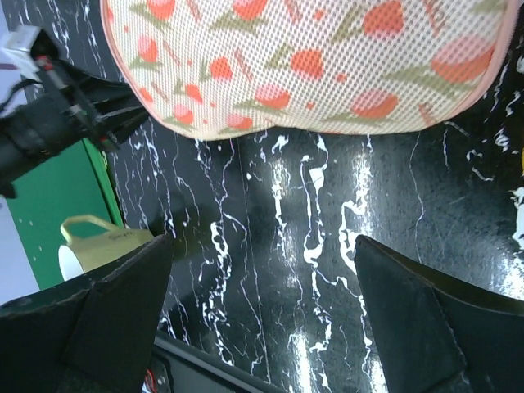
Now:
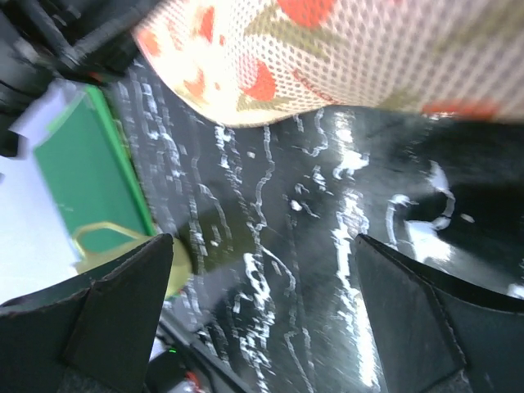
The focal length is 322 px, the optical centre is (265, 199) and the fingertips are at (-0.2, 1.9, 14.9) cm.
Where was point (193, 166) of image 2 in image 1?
[172, 165]
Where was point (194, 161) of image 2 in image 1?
[173, 160]
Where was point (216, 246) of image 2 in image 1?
[186, 239]
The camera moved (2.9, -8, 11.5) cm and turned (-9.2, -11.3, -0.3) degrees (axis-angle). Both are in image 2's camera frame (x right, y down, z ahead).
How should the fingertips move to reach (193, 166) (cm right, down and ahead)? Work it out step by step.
In image 1: (172, 165)
Lens distortion: small
With the camera's turn undone = (172, 165) rotated by (9.2, 11.3, 0.3) degrees = (237, 113)
Parallax in y = 113 − 166 = -53 px
Pixels from centre = 113 − 199 = -86 px
Depth = (focal length × move down − pixels from centre × move ahead) / parallax = (322 × (-8) − (-86) × 11.5) / (-53) = (-2576 − (-989)) / (-53) = -1587 / (-53) = 29.9 cm
Right of the camera = (x − centre x) × depth / focal length = (193 − 265) × 29.9 / 322 = -6.7 cm
Down from the camera = (y − centre y) × depth / focal length = (166 − 199) × 29.9 / 322 = -3.1 cm
From the fingertips = (right, down, depth) − fingertips = (-6.7, -3.1, 29.9) − (-0.2, 1.9, 14.9) = (-6.5, -5.0, 15.0) cm
Is that point where the fingertips would close? no
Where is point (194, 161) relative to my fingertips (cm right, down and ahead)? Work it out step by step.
In image 1: (173, 160)
Lens distortion: small
With the camera's turn undone = (173, 160) rotated by (9.2, 11.3, 0.3) degrees = (237, 108)
Parallax in y = 108 − 161 = -53 px
Pixels from centre = 108 − 199 = -91 px
Depth = (focal length × move down − pixels from centre × move ahead) / parallax = (322 × (-8) − (-91) × 11.5) / (-53) = (-2576 − (-1046.5)) / (-53) = -1529.5 / (-53) = 28.9 cm
Right of the camera = (x − centre x) × depth / focal length = (194 − 265) × 28.9 / 322 = -6.4 cm
Down from the camera = (y − centre y) × depth / focal length = (161 − 199) × 28.9 / 322 = -3.4 cm
From the fingertips = (right, down, depth) − fingertips = (-6.4, -3.4, 28.9) − (-0.2, 1.9, 14.9) = (-6.2, -5.3, 14.0) cm
Is that point where the fingertips would close? no
